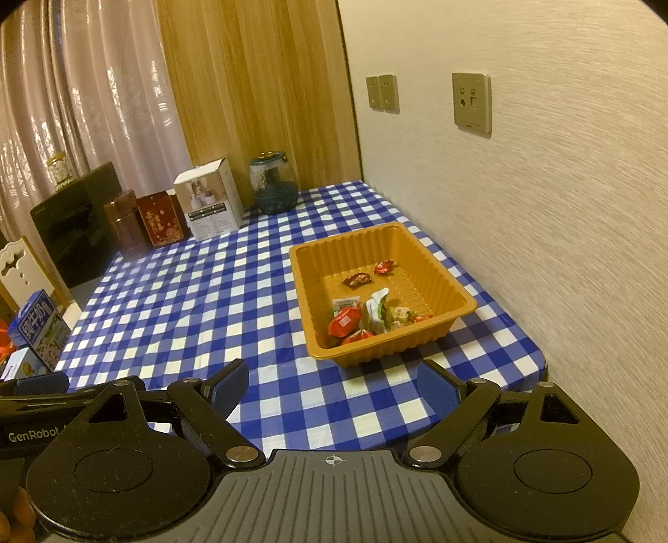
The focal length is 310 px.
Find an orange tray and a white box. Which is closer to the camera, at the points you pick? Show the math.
Orange tray: at (418, 283), depth ~ 50.4 cm
White box: at (207, 193), depth ~ 75.0 cm
Compare the depths: 50.4 < 75.0
Answer: orange tray
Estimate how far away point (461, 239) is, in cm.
52.3
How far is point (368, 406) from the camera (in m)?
0.356
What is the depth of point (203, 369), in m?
0.449
